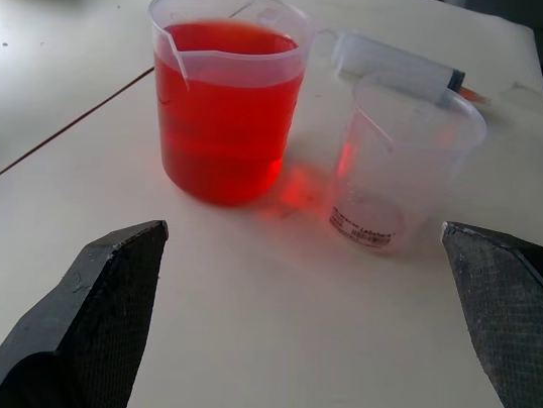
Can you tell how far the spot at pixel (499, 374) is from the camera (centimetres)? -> 7.7cm
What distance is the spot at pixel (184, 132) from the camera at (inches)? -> 8.7in
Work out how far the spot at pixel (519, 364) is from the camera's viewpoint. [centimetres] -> 7.1cm
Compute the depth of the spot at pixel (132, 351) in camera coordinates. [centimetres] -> 7.5cm
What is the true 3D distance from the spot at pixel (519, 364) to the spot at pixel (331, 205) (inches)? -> 7.4in
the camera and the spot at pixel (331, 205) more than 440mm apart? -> No
